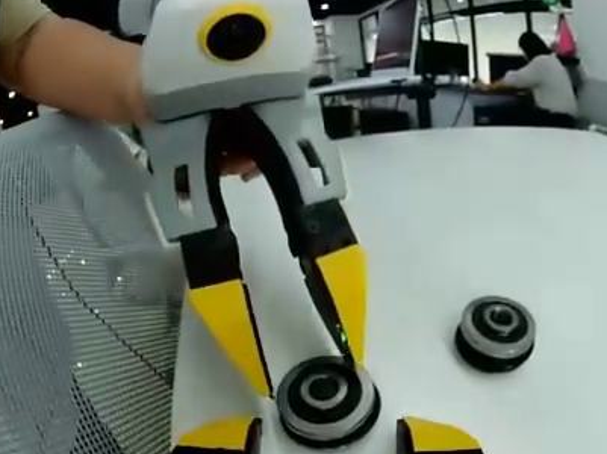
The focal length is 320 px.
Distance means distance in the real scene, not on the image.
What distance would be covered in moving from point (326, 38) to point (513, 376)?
4.86 m

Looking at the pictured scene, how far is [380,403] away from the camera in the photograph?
0.12m

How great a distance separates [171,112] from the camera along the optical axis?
12.4 cm

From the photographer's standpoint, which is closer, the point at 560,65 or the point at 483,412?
the point at 483,412

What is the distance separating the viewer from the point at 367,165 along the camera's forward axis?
43.7 centimetres

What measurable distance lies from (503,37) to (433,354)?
12.590 feet

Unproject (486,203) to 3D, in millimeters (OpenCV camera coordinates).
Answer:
(186, -28, 291)

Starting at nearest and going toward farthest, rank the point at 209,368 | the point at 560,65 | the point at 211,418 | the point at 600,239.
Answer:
the point at 211,418
the point at 209,368
the point at 600,239
the point at 560,65

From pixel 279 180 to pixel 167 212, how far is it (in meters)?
0.05

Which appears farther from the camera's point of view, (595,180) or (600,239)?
(595,180)

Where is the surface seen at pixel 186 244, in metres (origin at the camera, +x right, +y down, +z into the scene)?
(-0.044, 0.006, 0.117)

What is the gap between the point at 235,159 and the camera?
17.6cm

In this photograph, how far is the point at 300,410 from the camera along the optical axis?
110 mm

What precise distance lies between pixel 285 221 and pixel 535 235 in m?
0.23

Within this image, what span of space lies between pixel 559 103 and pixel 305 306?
85.37 inches

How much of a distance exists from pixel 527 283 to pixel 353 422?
0.16 meters

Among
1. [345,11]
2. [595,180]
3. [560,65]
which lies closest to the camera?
[595,180]

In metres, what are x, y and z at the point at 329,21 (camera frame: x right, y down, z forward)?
(0.312, -3.041, 4.029)

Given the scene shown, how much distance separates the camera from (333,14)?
408.0 centimetres

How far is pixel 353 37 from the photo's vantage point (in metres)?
4.11

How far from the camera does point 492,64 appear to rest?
2.60m

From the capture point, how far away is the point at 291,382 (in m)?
0.12

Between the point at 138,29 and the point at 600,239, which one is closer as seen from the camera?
the point at 138,29
